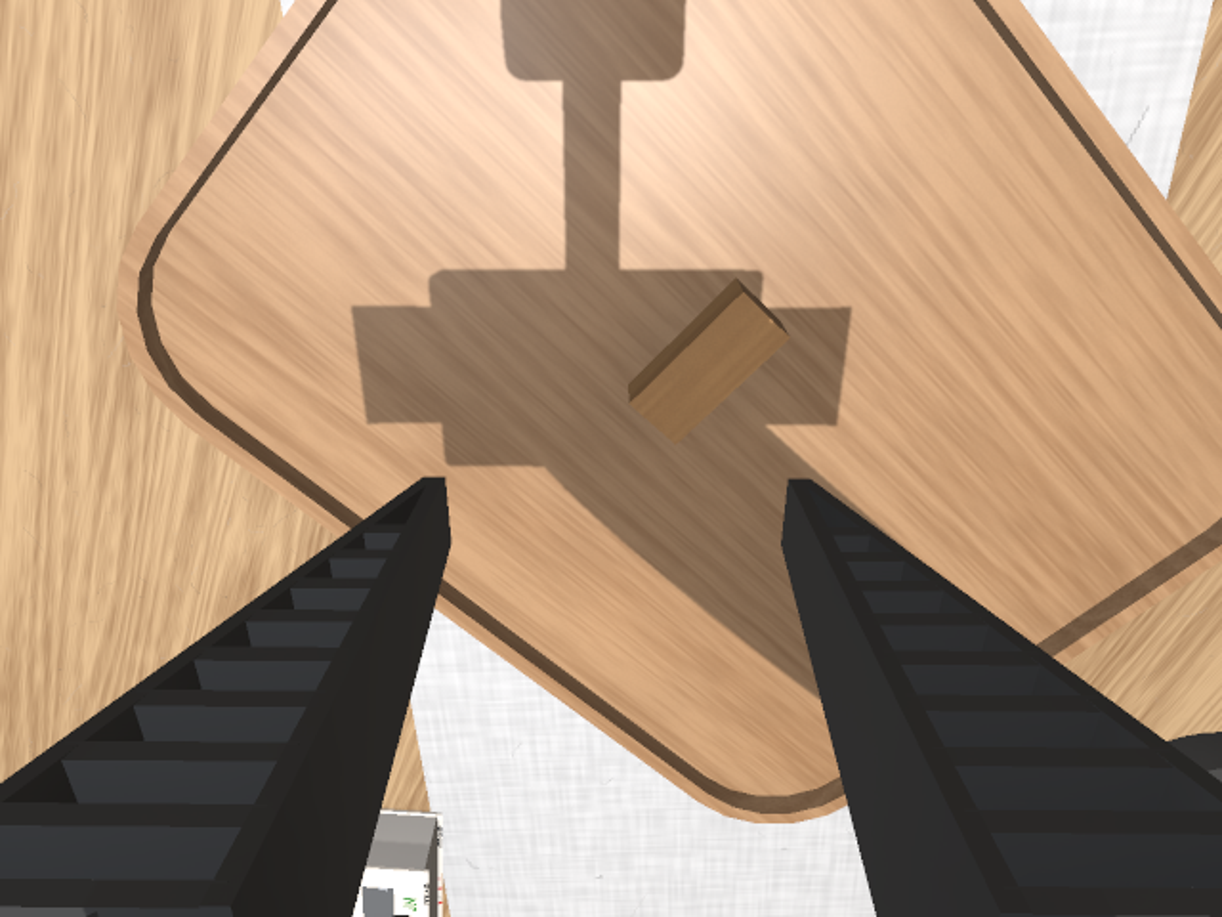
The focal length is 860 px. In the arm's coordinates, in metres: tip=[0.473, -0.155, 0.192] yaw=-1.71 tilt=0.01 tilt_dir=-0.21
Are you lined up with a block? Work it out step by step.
Block: pixel (707, 362)
Spot straight below the gripper: (616, 348)
Error right in the image ~ 0.026 m
Error up in the image ~ 0.001 m
Image right, in the arm's axes = (cos(yaw), sin(yaw)) = (cos(-1.71), sin(-1.71)) = (-0.139, -0.990)
Image up, in the arm's axes = (-sin(yaw), cos(yaw)) = (0.990, -0.139)
Move = error right * image right + error up * image up = 0.026 * (-0.139, -0.990) + 0.001 * (0.990, -0.139) = (-0.003, -0.026) m
Target = tip + move = (0.473, -0.155) + (-0.003, -0.026) = (0.470, -0.181) m
Distance to move = sqrt((-0.003)**2 + (-0.026)**2) = 0.026 m
Lined up (within 0.02 m)? 0.026 >= 0.02, so no
